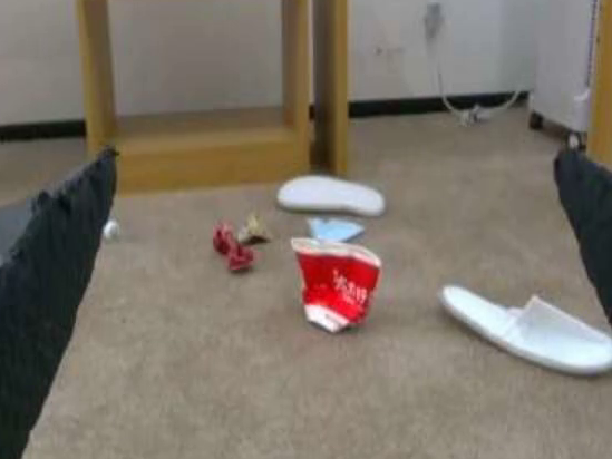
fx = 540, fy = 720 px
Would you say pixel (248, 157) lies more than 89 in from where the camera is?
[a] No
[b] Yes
[a]

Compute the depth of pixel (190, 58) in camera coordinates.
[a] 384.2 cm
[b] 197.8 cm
[b]

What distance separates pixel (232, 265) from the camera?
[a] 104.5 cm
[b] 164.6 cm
[a]

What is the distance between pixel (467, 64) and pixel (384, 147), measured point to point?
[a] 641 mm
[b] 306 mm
[a]

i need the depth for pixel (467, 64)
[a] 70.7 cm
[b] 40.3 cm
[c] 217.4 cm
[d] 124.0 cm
[c]

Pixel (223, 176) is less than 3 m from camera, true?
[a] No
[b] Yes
[b]

